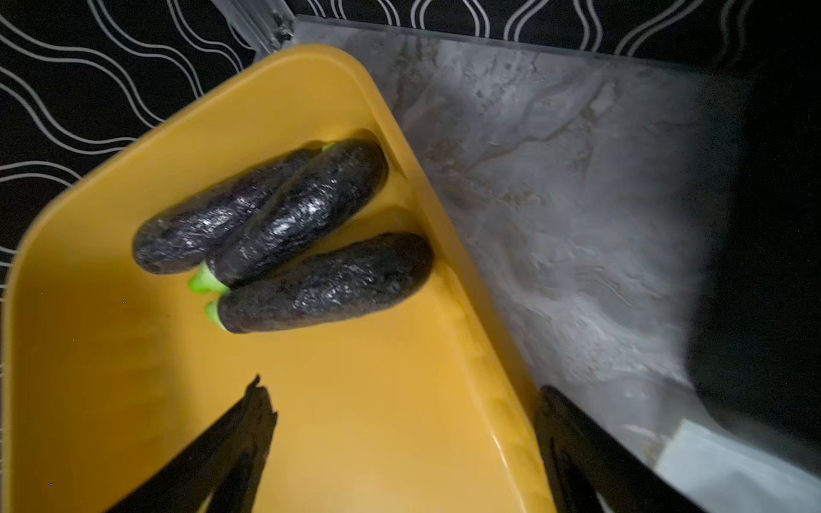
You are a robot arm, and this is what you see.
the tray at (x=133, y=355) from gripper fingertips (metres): 0.211
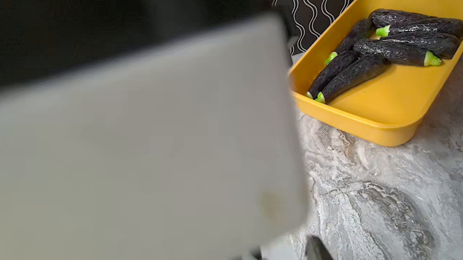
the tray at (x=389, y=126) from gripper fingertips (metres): 0.305
